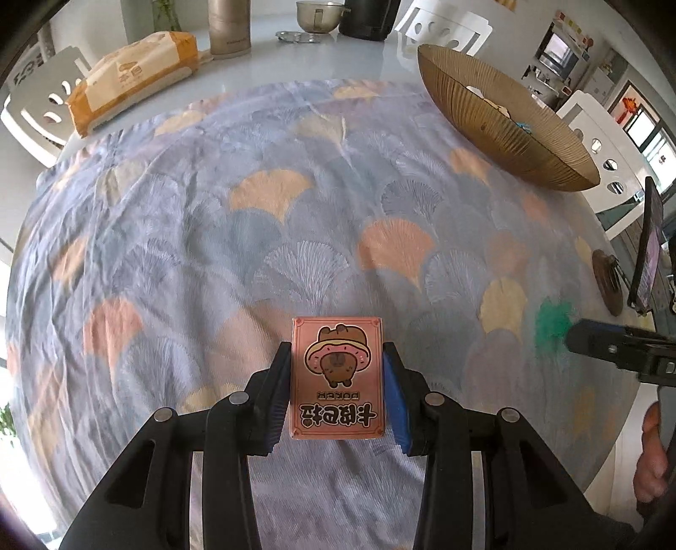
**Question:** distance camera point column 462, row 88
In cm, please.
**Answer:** 15.0 centimeters.

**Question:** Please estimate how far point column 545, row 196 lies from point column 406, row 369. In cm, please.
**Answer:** 29.5 centimeters.

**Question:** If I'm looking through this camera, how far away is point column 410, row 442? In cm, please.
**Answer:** 6.2 centimeters.

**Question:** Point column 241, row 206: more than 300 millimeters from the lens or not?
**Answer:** No.

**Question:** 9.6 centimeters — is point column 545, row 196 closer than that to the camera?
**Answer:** No.

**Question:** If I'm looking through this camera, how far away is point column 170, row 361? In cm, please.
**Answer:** 11.4 centimeters.

